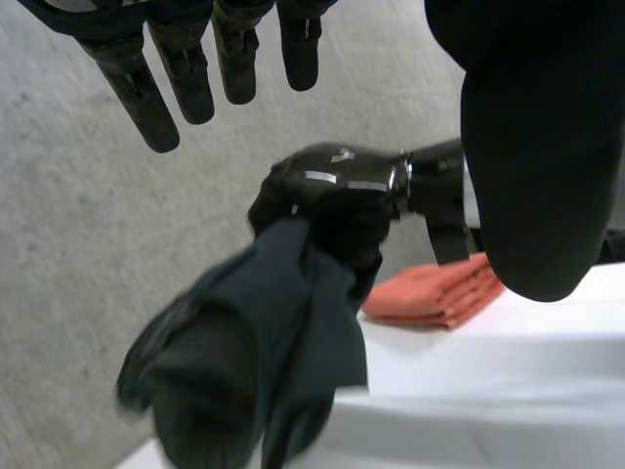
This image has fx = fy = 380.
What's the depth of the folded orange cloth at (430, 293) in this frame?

0.587 m

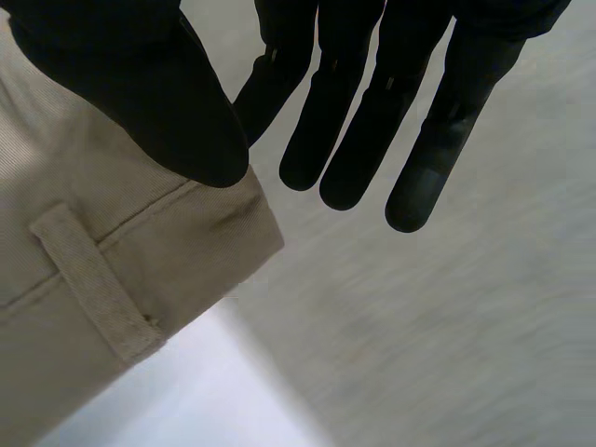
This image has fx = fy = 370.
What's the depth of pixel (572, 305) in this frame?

0.497 m

